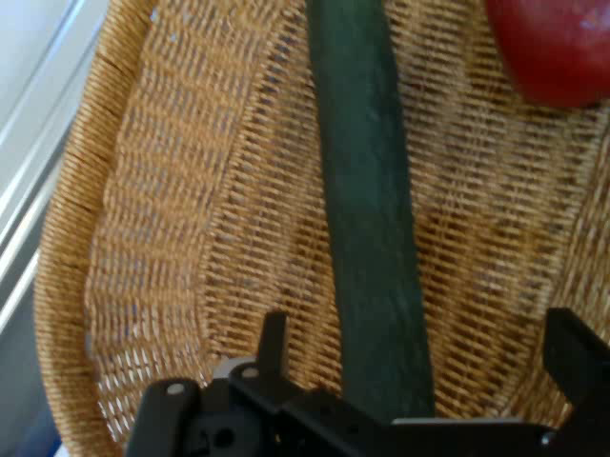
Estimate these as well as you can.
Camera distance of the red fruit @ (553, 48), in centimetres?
About 21.1 centimetres
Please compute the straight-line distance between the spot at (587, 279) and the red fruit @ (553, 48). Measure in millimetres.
About 94 millimetres
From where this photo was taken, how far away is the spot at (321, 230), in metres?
About 0.283 metres
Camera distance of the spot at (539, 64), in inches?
About 8.5 inches
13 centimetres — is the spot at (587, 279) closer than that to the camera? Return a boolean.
False
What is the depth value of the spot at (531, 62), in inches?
About 8.6 inches
